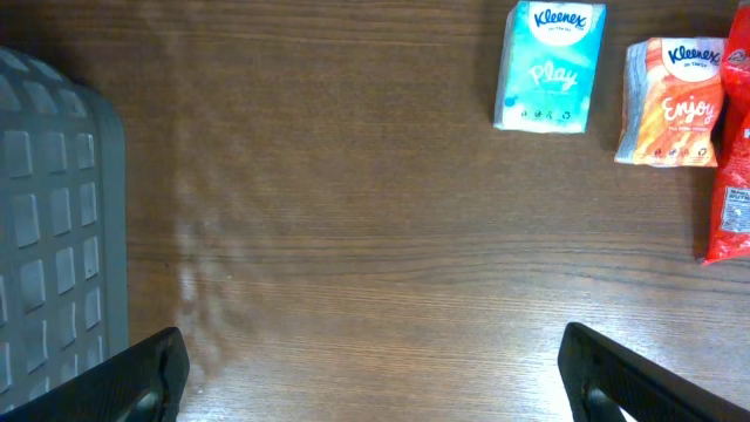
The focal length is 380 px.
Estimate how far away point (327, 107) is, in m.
0.272
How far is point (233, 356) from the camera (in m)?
0.315
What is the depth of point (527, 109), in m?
0.235
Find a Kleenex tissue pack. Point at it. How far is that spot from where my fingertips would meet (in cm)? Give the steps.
Where the fingertips would meet: pixel (372, 346), depth: about 9.5 cm
Kleenex tissue pack: pixel (553, 29), depth: about 22.5 cm
Forward = object depth - fingertip depth = 22.5 - 9.5 = 13.0 cm
Right of the fingertips: about 10.7 cm
Down from the fingertips: about -14.2 cm
Total distance = sqrt(forward^2 + right^2 + down^2) = sqrt(13.0^2 + 10.7^2 + (-14.2)^2) = 22.0 cm
